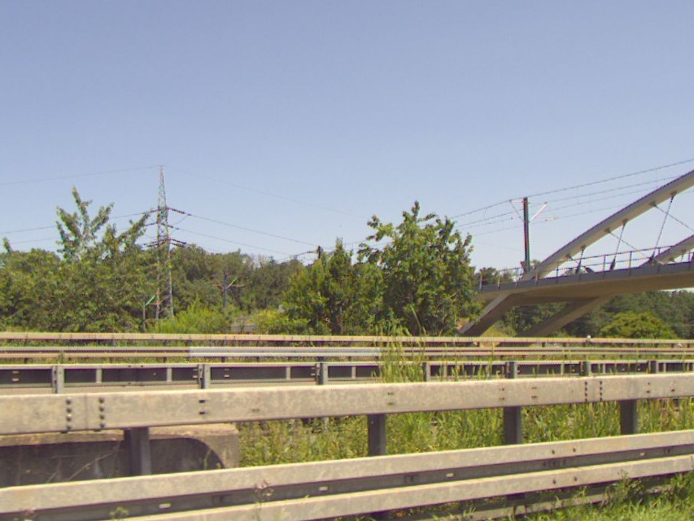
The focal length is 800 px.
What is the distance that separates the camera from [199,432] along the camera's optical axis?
456 centimetres

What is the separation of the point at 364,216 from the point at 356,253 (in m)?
3.64

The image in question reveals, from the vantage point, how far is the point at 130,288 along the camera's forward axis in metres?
29.2

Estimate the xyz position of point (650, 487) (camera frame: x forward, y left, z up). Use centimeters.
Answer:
(659, -234, -172)

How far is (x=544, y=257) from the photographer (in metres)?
64.4

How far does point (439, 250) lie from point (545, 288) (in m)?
41.1

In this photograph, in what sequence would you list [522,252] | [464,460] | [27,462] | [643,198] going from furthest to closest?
[522,252], [643,198], [464,460], [27,462]

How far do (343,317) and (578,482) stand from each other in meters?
25.4

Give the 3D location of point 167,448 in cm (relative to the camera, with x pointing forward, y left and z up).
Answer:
(435, 101, -101)

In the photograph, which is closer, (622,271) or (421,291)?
(421,291)

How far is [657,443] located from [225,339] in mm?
23786

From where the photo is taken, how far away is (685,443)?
6.66 meters

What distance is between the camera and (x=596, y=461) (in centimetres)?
596

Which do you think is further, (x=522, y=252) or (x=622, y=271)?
(x=522, y=252)

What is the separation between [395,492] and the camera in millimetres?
4678

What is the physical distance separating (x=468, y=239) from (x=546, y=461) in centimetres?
3117

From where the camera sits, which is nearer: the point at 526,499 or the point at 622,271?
the point at 526,499

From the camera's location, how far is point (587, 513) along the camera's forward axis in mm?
5898

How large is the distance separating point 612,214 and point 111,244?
41301 mm

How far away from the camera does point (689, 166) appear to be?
5302 centimetres

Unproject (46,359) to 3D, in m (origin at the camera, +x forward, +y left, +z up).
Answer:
(6.10, 2.39, -0.75)

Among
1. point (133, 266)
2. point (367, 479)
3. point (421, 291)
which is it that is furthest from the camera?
point (421, 291)

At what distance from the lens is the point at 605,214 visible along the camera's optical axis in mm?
58703
